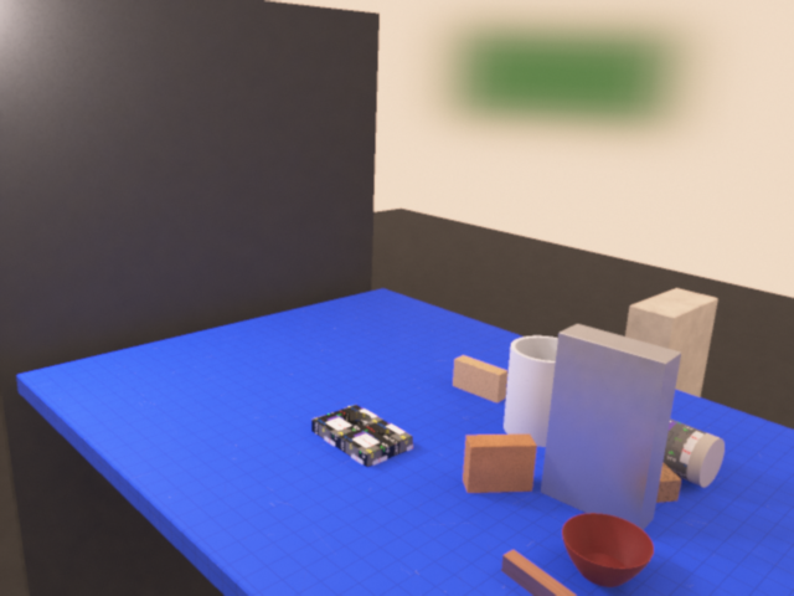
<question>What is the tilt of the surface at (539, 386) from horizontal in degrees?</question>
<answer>90</answer>
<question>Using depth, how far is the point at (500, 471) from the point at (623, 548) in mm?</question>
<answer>151</answer>
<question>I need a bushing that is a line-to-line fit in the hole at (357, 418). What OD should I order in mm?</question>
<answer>36</answer>
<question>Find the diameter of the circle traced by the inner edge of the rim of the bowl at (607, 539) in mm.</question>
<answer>80</answer>
